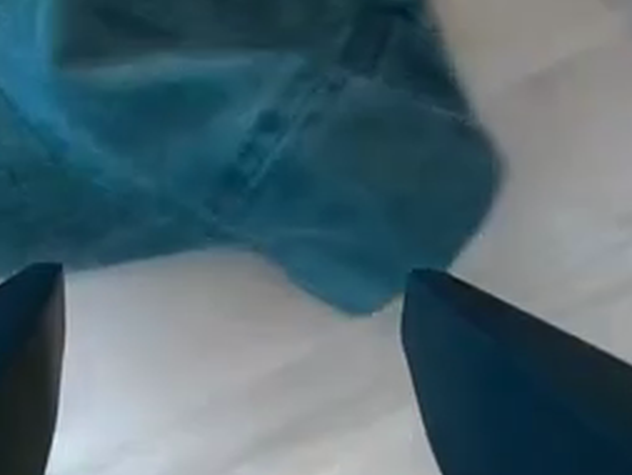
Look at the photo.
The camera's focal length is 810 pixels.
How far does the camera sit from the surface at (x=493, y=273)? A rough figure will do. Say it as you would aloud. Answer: Twenty-seven centimetres
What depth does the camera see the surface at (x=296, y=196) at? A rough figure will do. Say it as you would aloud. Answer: Twenty-two centimetres
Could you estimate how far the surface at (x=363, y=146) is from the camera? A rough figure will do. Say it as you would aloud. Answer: Twenty-two centimetres
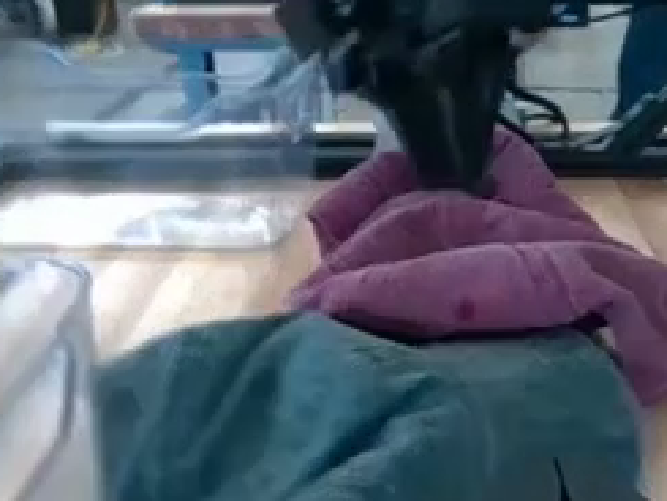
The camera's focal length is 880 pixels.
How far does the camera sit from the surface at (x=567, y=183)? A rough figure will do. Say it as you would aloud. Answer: Seventy-seven centimetres
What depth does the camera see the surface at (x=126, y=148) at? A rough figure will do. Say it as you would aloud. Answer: Eighty-two centimetres
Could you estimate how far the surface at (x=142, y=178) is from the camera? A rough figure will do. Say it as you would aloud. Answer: Eighty-one centimetres
